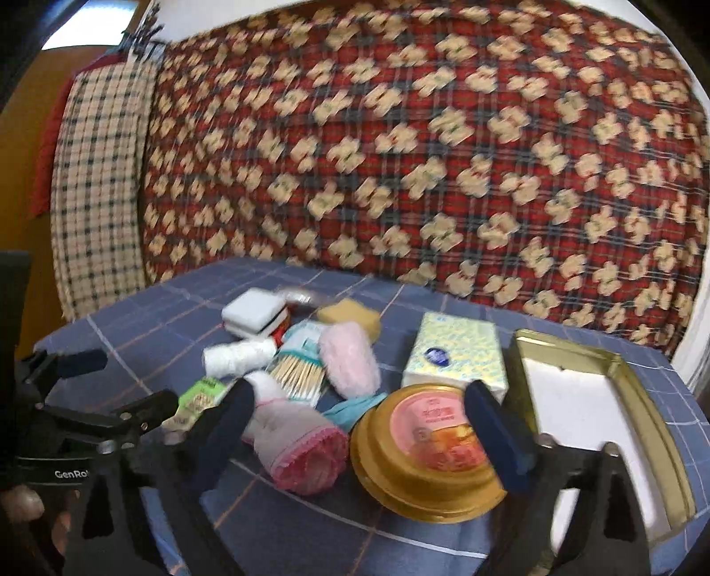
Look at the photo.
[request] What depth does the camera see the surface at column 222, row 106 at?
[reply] 50.4 cm
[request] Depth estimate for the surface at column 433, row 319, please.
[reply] 30.6 cm
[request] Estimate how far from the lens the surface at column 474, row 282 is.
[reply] 50.5 cm
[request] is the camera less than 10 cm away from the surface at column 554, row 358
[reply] no
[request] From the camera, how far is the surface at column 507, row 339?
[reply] 38.8 cm
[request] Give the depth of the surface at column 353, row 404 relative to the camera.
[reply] 20.9 cm
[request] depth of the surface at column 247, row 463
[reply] 16.8 cm
